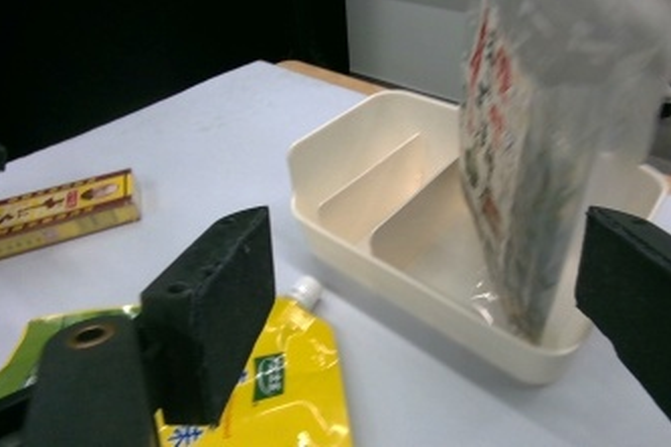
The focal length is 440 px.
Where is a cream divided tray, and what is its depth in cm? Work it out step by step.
Location: (421, 270)
Endpoints: (336, 120), (547, 381)
Apparent span = sqrt((547 - 336)^2 + (381 - 120)^2) = 336 px
Real span ≈ 23.9 cm
Depth = focal length * real span / apparent span = 440 * 23.9 / 336 = 31.3 cm
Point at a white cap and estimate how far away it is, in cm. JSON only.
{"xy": [306, 292], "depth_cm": 30.9}
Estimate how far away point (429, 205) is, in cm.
33.6
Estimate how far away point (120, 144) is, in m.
0.512
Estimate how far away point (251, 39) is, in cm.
160.7
